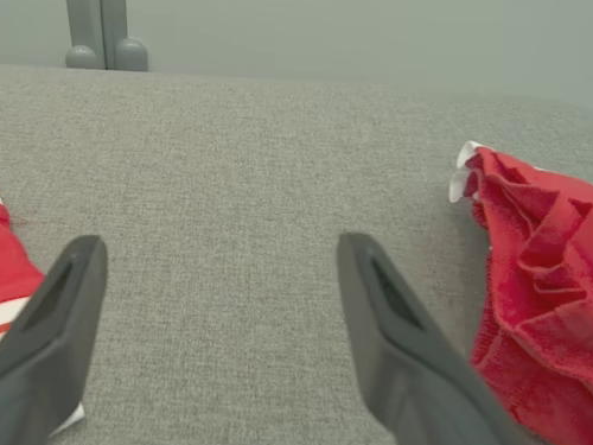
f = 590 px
the spot at pixel (521, 214) depth - 208 mm
the spot at pixel (295, 57) depth (from camera) - 716 mm
more distant: the spot at pixel (502, 372) or the spot at pixel (70, 367) - The spot at pixel (502, 372)
